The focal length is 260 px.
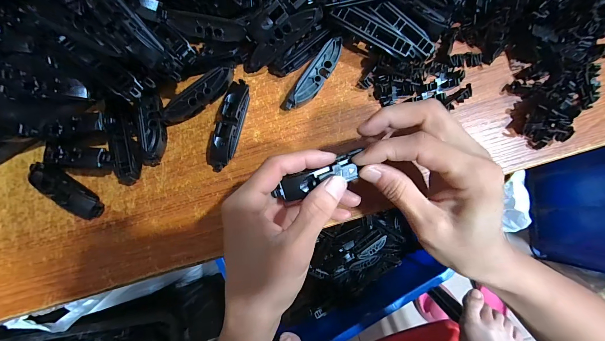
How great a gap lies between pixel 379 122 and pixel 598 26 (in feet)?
0.708

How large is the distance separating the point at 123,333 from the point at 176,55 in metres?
0.626

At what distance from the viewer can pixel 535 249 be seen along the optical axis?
2.523 ft

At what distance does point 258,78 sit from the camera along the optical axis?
0.250 metres

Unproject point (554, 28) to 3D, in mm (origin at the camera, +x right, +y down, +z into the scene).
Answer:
(204, -114, 214)

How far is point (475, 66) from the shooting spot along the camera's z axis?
23.7cm

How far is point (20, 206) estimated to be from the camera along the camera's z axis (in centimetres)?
24.3

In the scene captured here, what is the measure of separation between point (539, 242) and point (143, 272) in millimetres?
990

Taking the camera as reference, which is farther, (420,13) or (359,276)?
(359,276)

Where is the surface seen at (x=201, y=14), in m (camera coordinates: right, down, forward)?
(-0.085, -0.131, 0.221)

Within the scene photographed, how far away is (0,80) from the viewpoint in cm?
22.5

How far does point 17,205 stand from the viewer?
9.60 inches

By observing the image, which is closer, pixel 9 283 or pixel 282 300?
pixel 282 300

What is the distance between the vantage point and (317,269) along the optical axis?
0.605m

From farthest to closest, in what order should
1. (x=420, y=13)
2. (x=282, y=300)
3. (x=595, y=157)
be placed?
(x=595, y=157)
(x=420, y=13)
(x=282, y=300)

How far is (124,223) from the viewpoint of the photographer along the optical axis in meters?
0.237

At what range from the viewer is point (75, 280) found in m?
0.232

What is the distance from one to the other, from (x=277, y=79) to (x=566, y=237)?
87.0cm

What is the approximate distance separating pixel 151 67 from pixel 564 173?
35.86 inches

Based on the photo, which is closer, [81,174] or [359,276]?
[81,174]

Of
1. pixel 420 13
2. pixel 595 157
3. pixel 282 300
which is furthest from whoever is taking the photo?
pixel 595 157

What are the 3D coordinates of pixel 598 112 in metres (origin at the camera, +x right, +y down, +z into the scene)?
(0.252, -0.050, 0.225)

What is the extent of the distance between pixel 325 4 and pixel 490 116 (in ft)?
0.565
